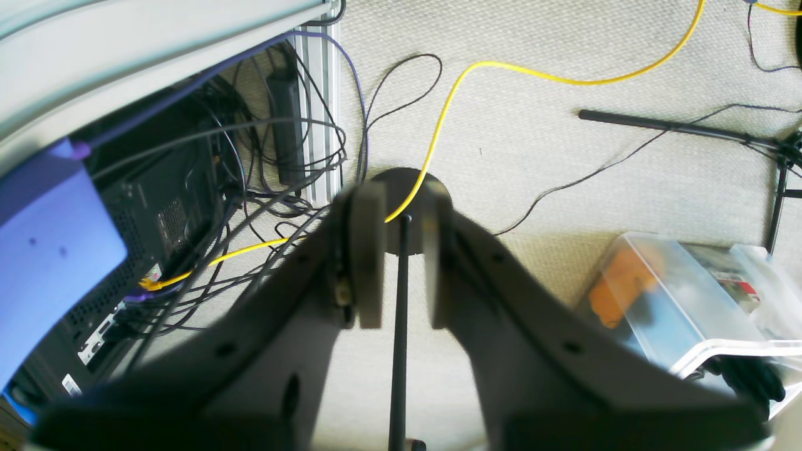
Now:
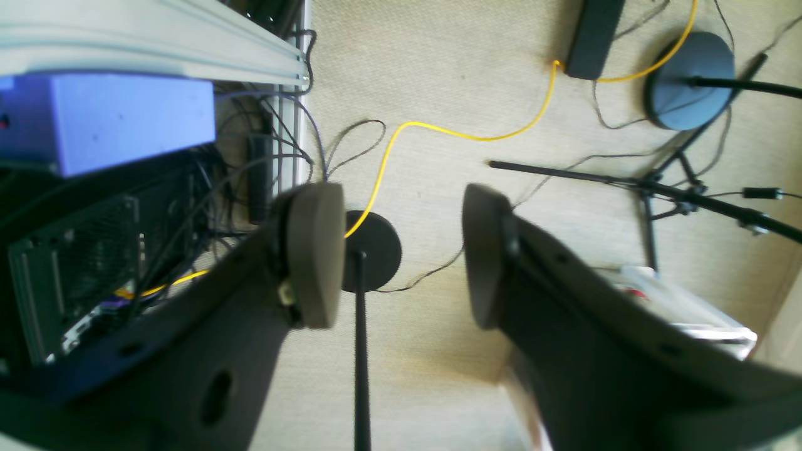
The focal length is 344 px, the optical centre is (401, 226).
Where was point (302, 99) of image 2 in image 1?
[332, 29]
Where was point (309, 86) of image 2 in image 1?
[341, 8]
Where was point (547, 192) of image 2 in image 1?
[654, 152]
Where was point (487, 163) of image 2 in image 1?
[576, 112]
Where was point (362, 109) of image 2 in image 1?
[412, 38]
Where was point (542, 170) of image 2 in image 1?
[653, 122]
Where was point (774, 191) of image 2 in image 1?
out of view
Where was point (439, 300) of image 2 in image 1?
hidden
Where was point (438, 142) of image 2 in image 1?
[513, 84]
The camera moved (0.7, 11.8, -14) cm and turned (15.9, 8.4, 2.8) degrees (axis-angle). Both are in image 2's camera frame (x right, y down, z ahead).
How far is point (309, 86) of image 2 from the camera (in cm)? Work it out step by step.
Same point in image 1: (341, 8)
Lens distortion: small
Without the rotation = (341, 8) rotated by (-15.9, -8.4, -2.8) degrees = (290, 123)
Disparity in y = 123 - 86 = 37 px
Pixels from centre = 123 - 226 = -103 px
Depth = (focal length · move down - pixels from centre · move ahead) / disparity = (344 · 11.8 - (-103) · (-14)) / 37 = (4059.2 - 1442) / 37 = 2617.2 / 37 = 70.7 cm
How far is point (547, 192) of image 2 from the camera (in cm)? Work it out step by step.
Same point in image 1: (654, 152)
Lens distortion: small
Without the rotation = (654, 152) rotated by (-15.9, -8.4, -2.8) degrees = (577, 241)
Disparity in y = 241 - 192 = 49 px
Pixels from centre = 241 - 226 = 15 px
Depth = (focal length · move down - pixels from centre · move ahead) / disparity = (344 · 11.8 - 15 · (-14)) / 49 = (4059.2 - (-210)) / 49 = 4269.2 / 49 = 87.1 cm
